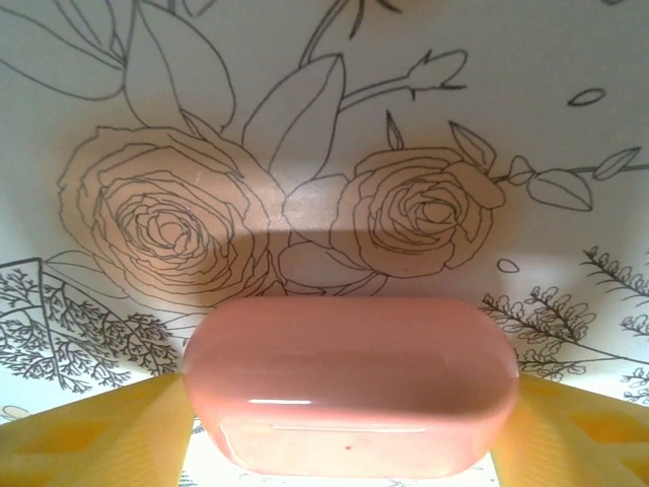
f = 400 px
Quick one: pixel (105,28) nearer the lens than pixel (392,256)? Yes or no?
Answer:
yes
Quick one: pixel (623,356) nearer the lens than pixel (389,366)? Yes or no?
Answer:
no
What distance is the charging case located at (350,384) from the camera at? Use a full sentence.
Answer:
The distance between the lens and the charging case located at (350,384) is 0.061 m.
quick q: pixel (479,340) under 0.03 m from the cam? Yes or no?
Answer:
no
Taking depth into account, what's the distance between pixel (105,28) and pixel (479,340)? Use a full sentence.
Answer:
The estimated distance from pixel (479,340) to pixel (105,28) is 0.069 m.
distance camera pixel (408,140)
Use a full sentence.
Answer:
The depth at pixel (408,140) is 0.057 m.
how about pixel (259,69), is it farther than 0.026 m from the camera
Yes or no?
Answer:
yes
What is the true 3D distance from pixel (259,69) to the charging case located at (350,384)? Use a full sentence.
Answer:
The charging case located at (350,384) lies at a distance from pixel (259,69) of about 0.047 m.
